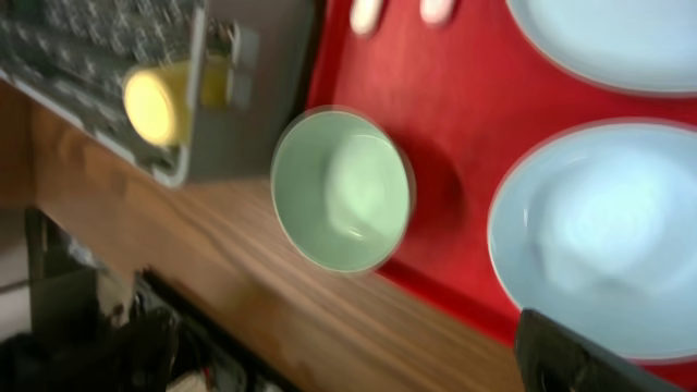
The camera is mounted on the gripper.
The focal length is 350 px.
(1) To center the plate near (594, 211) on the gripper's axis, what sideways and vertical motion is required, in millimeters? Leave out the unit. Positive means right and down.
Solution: +150, +26
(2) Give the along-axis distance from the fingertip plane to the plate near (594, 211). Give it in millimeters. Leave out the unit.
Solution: 117
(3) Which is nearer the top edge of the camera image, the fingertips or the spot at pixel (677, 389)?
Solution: the fingertips
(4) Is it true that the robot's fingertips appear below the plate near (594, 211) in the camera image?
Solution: yes
